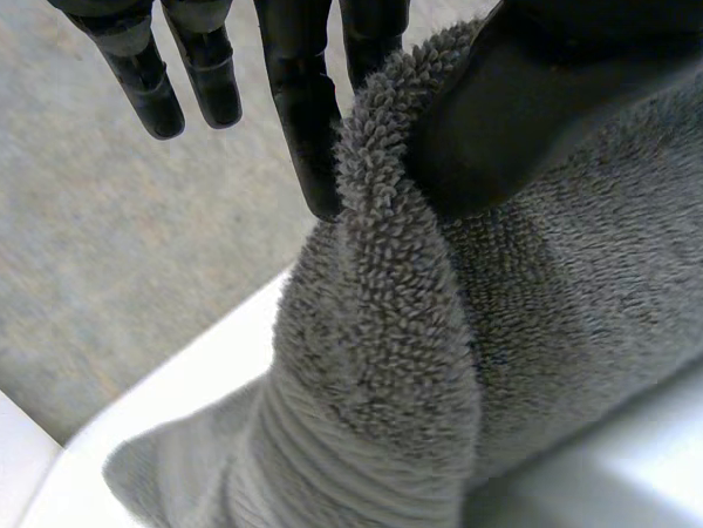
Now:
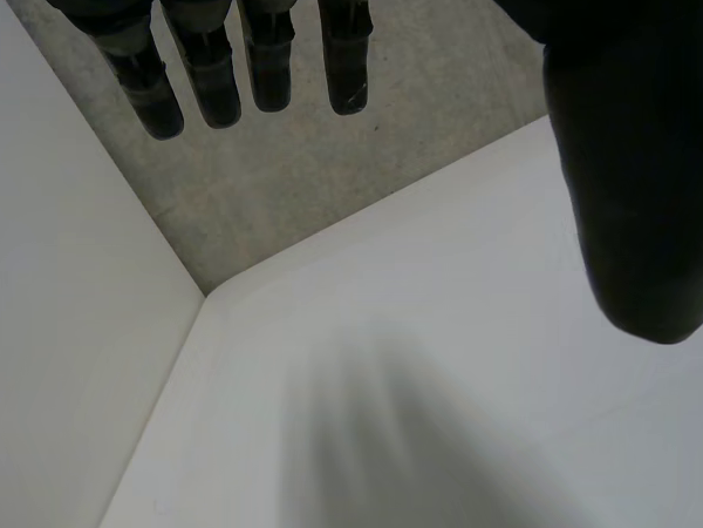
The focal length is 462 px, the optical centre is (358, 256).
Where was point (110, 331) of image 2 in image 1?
out of view
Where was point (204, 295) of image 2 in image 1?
[60, 445]
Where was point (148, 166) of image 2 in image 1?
out of view
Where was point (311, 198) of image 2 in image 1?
[177, 305]
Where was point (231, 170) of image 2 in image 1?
[76, 292]
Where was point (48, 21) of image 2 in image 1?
out of view
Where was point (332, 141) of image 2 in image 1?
[190, 240]
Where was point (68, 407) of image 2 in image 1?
out of view
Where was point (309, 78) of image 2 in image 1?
[153, 178]
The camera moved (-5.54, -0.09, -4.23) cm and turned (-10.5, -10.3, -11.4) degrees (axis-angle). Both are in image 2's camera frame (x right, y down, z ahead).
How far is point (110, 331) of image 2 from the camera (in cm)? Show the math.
Same point in image 1: out of view, so can't triangulate
Estimated depth ≈ 44.8 cm
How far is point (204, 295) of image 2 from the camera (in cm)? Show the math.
Same point in image 1: (60, 445)
Lens distortion: small
Corrected for the turn = (60, 445) rotated by (10.5, 10.3, 11.4) degrees = (157, 294)
Disparity in x = 157 - 204 = -47 px
Pixels from centre = 157 - 358 = -201 px
Depth = (focal length · move right - pixels from centre · move ahead) / disparity = (462 · (-5.54) - (-201) · (-4.23)) / (-47) = (-2559.48 - 850.23) / (-47) = -3409.71 / (-47) = 72.5 cm
